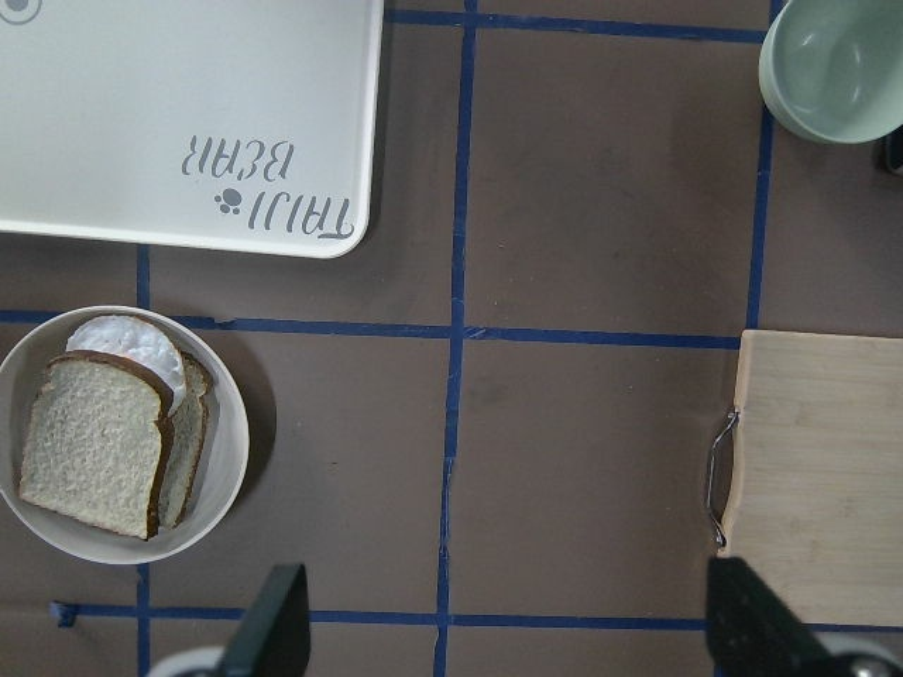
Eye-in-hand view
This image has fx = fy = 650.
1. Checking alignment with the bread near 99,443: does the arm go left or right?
Left
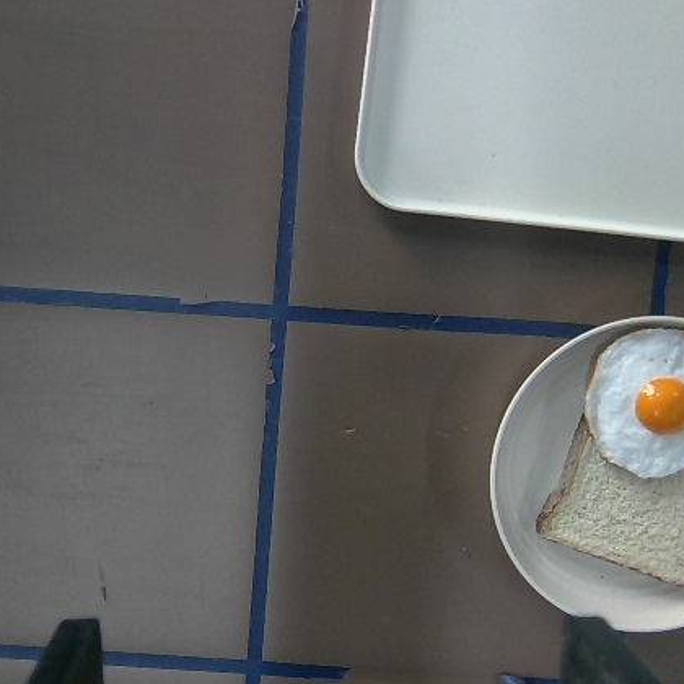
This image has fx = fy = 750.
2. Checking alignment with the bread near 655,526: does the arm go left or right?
Right
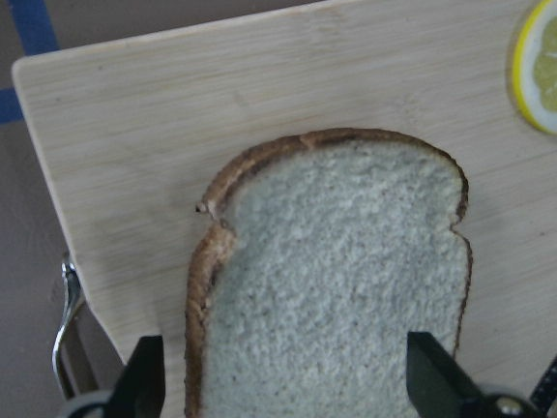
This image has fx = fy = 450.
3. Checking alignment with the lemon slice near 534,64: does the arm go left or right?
Right
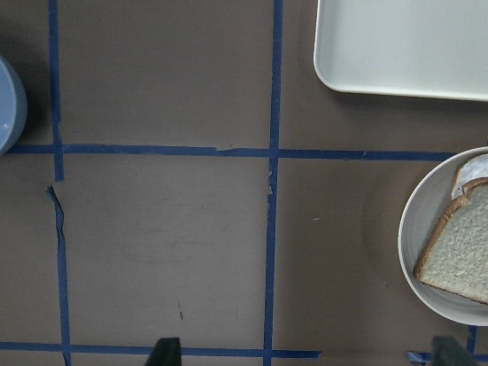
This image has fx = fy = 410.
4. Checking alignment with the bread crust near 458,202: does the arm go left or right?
Right
